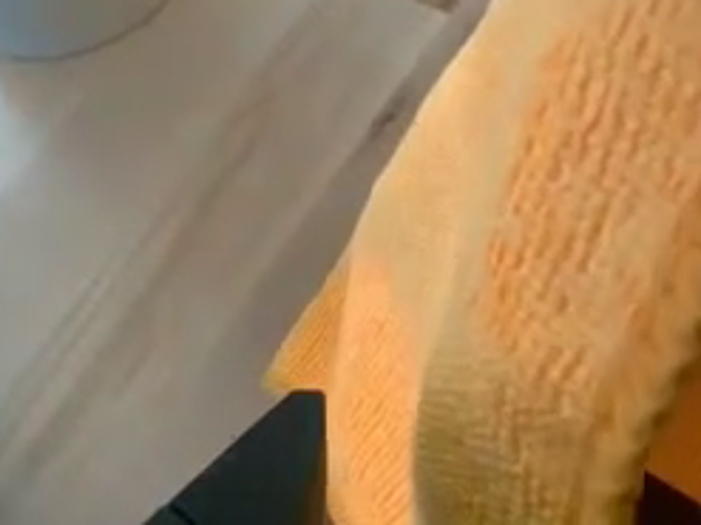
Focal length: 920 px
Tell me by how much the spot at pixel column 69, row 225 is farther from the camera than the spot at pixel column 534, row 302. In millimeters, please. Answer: 200 mm
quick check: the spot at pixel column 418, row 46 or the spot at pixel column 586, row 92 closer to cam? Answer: the spot at pixel column 586, row 92
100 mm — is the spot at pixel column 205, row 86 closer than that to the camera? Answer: no
